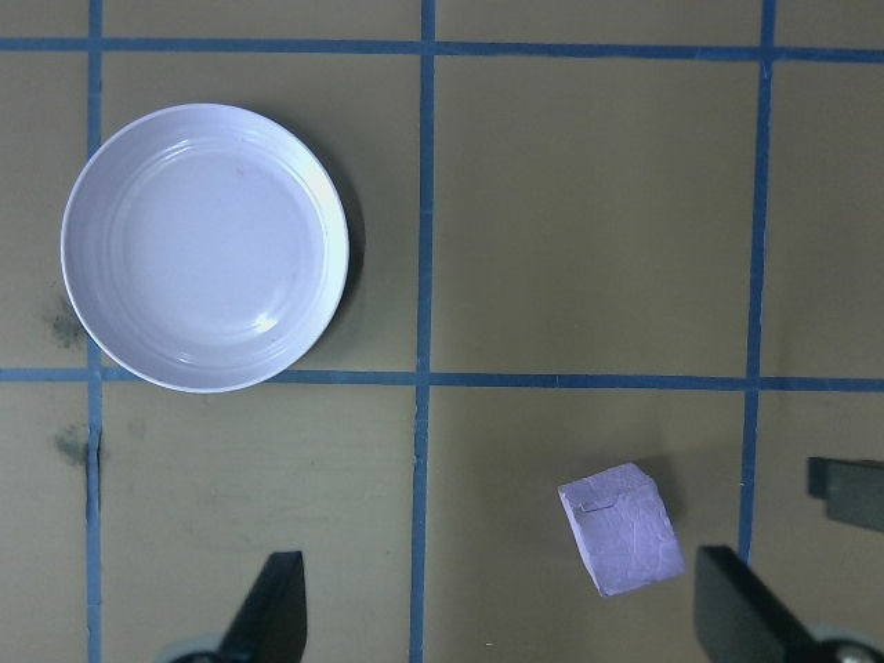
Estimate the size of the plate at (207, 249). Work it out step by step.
Actual size ~ 19.7 cm
Opposite edges: (204, 104), (204, 391)
Size in pixels = 391 - 104 = 287 px
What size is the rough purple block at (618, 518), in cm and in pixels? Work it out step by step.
Actual size ~ 7.6 cm
Opposite edges: (602, 473), (642, 584)
Size in pixels = sqrt((642 - 602)**2 + (584 - 473)**2) = 118 px
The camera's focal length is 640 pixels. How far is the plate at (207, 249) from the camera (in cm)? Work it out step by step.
Distance = focal length * actual size / size in pixels = 640 * 19.7 / 287 = 43.9 cm
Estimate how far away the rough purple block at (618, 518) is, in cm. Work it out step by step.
Distance = focal length * actual size / size in pixels = 640 * 7.6 / 118 = 41.2 cm
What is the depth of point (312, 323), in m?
0.45
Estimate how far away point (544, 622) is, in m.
0.47
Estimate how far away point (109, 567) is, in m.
0.47
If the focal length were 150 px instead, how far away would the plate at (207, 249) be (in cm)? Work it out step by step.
Distance = focal length * actual size / size in pixels = 150 * 19.7 / 287 = 10.3 cm
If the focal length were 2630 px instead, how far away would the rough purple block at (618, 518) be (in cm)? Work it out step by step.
Distance = focal length * actual size / size in pixels = 2630 * 7.6 / 118 = 169.4 cm
